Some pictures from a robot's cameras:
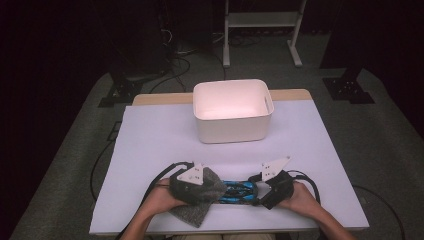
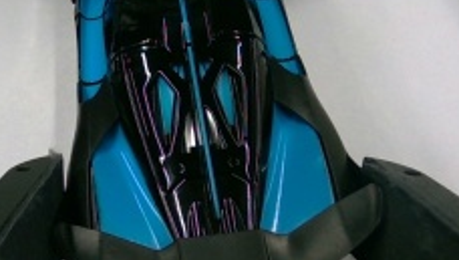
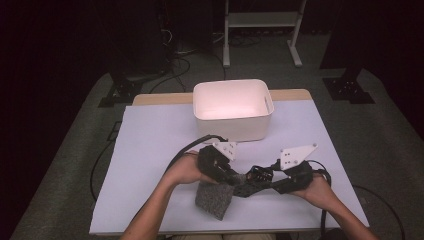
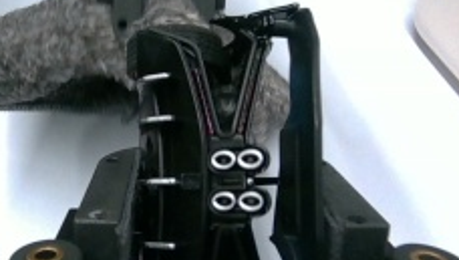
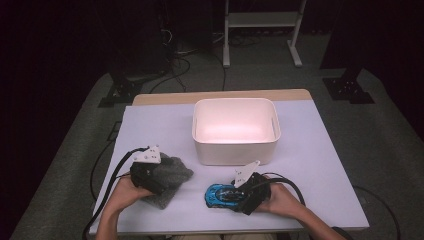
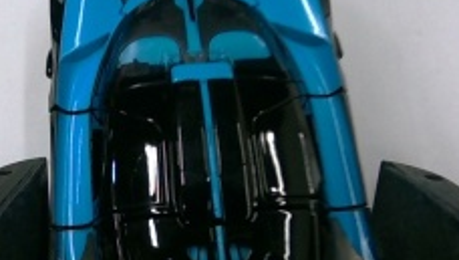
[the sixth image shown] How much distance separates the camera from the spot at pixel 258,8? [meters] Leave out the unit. 0.093
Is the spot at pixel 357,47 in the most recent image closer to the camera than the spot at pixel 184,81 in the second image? No
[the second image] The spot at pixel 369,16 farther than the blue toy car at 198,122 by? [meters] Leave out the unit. 0.078
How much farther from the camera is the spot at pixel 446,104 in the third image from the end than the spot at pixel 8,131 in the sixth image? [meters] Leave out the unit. 0.175
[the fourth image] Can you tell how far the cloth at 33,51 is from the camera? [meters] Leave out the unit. 0.146
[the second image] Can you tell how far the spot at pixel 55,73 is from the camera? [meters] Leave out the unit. 0.147
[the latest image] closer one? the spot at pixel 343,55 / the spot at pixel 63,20 spot at pixel 63,20
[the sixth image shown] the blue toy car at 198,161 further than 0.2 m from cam No
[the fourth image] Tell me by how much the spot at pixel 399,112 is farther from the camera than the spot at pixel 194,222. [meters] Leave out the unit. 0.195
